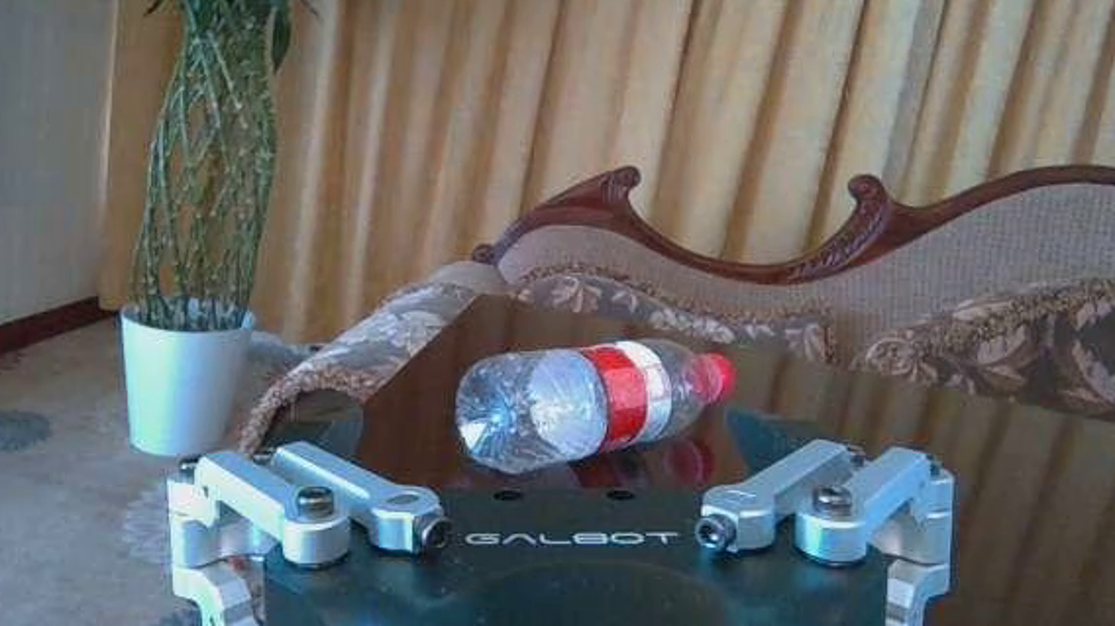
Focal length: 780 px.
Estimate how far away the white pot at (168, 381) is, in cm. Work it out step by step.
Physical size ≈ 26.7 cm
Opposite edges: (127, 379), (238, 385)
Size in pixels = √((238 − 127)² + (385 − 379)²) = 111 px
Depth = focal length × physical size / size in pixels = 780 × 26.7 / 111 = 187.6 cm
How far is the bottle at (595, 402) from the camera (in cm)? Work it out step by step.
Physical size ≈ 5.8 cm
Opposite edges: (583, 349), (607, 450)
Size in pixels = √((607 − 583)² + (450 − 349)²) = 104 px
Depth = focal length × physical size / size in pixels = 780 × 5.8 / 104 = 43.5 cm
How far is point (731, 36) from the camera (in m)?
2.32
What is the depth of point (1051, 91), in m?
2.22
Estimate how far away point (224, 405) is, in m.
2.02
